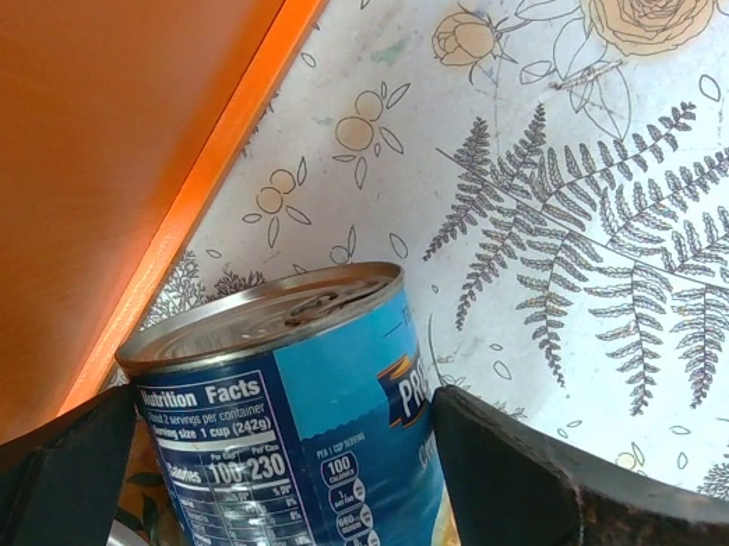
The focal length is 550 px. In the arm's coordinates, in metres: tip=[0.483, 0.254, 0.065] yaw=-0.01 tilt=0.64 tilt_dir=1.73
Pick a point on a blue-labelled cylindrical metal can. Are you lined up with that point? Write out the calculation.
Blue-labelled cylindrical metal can: pixel (296, 499)
Spot straight below the gripper: (284, 391)
Error right in the picture ≈ 0.007 m
Error up in the picture ≈ -0.011 m
Picture right, in the arm's axes = (cos(yaw), sin(yaw)) = (cos(-0.01), sin(-0.01)) = (1.000, -0.010)
Picture up, in the arm's axes = (-sin(yaw), cos(yaw)) = (0.010, 1.000)
Move = error right × picture right + error up × picture up = 0.007 × (1.000, -0.010) + (-0.011) × (0.010, 1.000) = (0.007, -0.011) m
New position = tip + move = (0.483, 0.254) + (0.007, -0.011) = (0.490, 0.243) m
Length of the move = √(0.007² + (-0.011)²) = 0.013 m
Lined up (within 0.02 m)? 0.013 < 0.02, so yes
